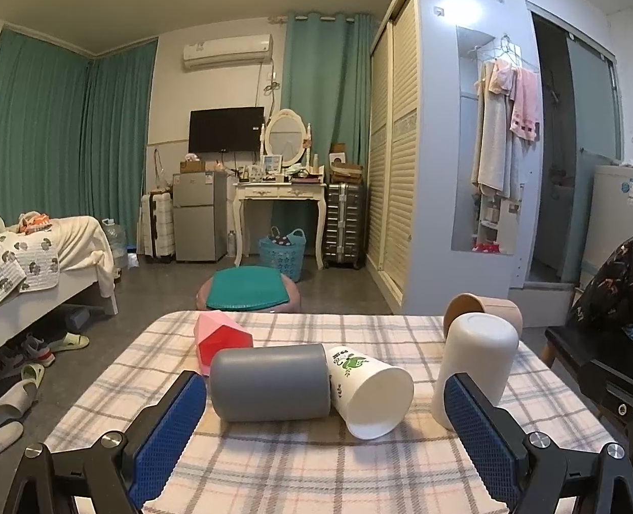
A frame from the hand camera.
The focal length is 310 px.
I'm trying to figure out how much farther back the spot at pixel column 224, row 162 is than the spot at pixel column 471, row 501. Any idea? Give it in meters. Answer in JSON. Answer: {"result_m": 2.68}
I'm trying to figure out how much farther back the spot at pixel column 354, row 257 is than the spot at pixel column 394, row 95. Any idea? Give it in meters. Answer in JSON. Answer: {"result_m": 0.74}
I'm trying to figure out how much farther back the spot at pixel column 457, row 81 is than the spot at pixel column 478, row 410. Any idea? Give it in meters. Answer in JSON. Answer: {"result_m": 1.15}
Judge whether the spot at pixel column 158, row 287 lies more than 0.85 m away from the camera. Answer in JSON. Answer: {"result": true}
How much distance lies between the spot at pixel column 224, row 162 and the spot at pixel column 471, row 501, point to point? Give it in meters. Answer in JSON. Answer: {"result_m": 3.07}
